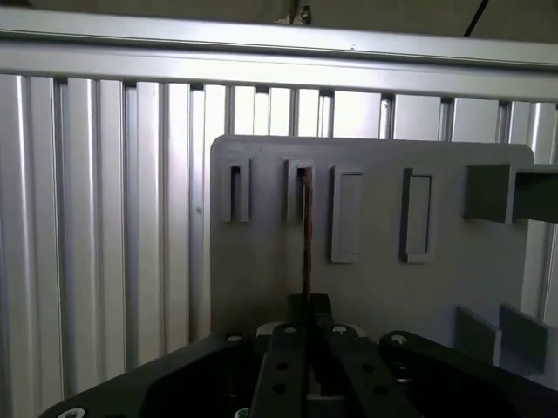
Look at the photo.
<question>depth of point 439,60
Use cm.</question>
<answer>~21.6cm.</answer>
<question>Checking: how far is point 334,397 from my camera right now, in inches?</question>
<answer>~3.4in.</answer>
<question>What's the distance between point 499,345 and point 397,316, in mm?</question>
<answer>~57mm.</answer>
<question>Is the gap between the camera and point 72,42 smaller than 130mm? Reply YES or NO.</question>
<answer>NO.</answer>
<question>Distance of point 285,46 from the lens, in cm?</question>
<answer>~20.8cm.</answer>
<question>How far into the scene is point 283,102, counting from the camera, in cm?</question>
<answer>~21.2cm.</answer>
